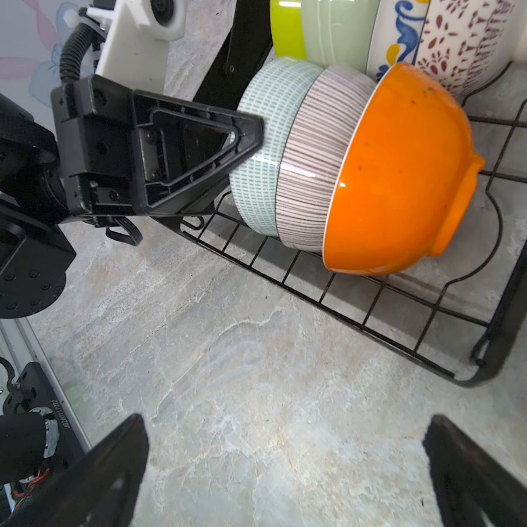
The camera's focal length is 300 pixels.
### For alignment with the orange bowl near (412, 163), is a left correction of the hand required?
No.

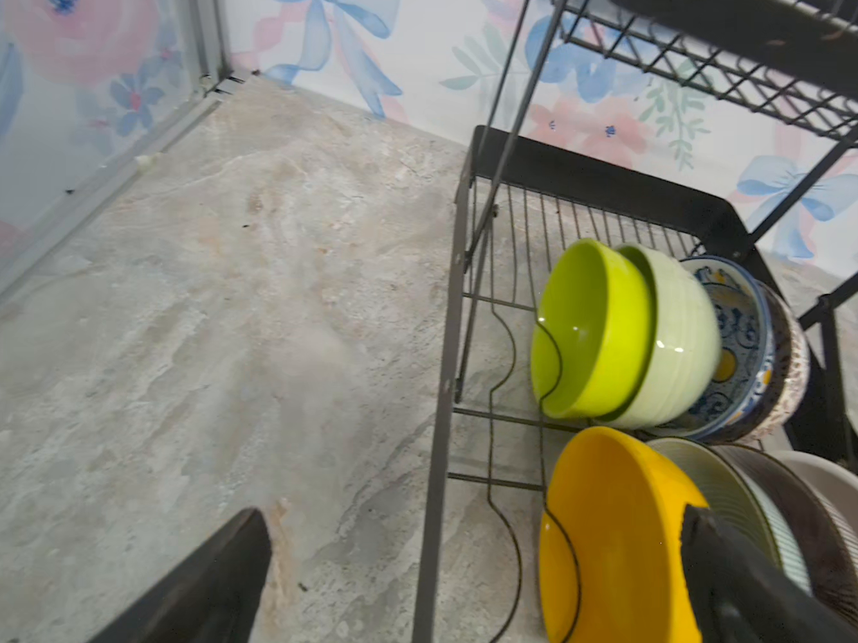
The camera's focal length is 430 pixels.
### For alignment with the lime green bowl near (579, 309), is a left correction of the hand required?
No.

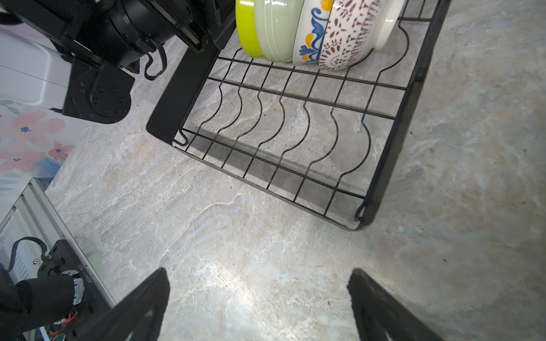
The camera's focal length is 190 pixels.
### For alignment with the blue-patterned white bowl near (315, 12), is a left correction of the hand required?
No.

